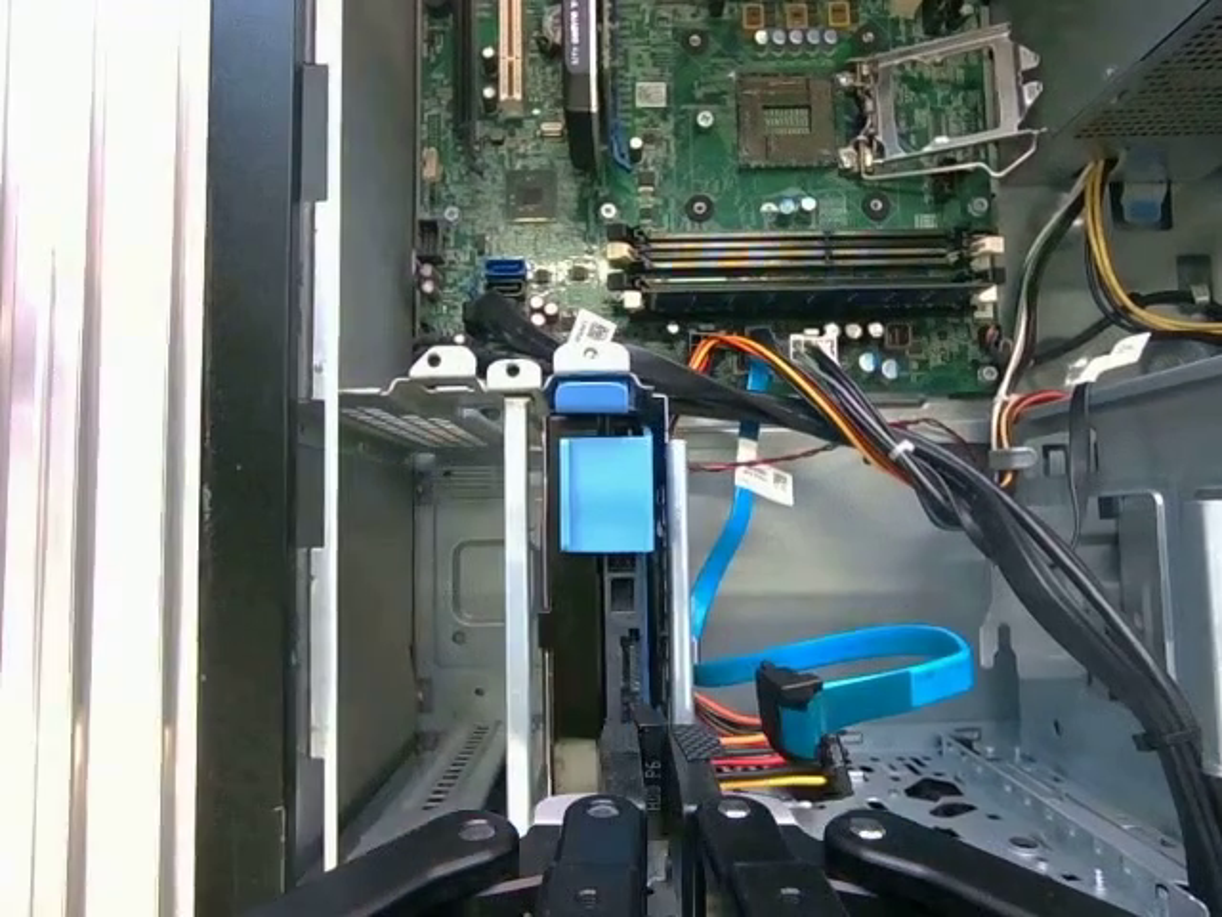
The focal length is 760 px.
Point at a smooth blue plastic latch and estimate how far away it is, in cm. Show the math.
Pixel: (604, 469)
Opposite edges: (607, 438), (607, 553)
Size in the image = 553 - 438 = 115 px
Real size ≈ 2.6 cm
Distance from the camera = focal length × real size / size in the image = 760 × 2.6 / 115 = 17.2 cm
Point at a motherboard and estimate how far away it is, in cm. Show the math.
Pixel: (634, 161)
Opposite edges: (421, 197), (991, 197)
Size in the image = 991 - 421 = 570 px
Real size ≈ 24.3 cm
Distance from the camera = focal length × real size / size in the image = 760 × 24.3 / 570 = 32.4 cm
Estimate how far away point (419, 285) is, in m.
0.312
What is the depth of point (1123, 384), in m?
0.233
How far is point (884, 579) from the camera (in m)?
0.329
